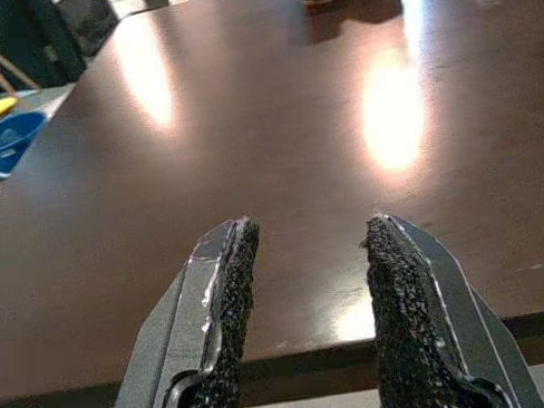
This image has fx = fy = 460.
**Question:** What depth would a depth sensor at the camera report for the spot at pixel (26, 390), in m?
**Answer:** approx. 0.220 m

**Question:** quick check: the spot at pixel (264, 117) or the spot at pixel (312, 236) closer to cam?
**Answer:** the spot at pixel (312, 236)

**Question:** Compare the spot at pixel (25, 300) with the spot at pixel (143, 191): which one is closer to the camera?
**Answer:** the spot at pixel (25, 300)

**Question:** Depth reading at the spot at pixel (321, 251), in m?
**Answer:** approx. 0.239 m

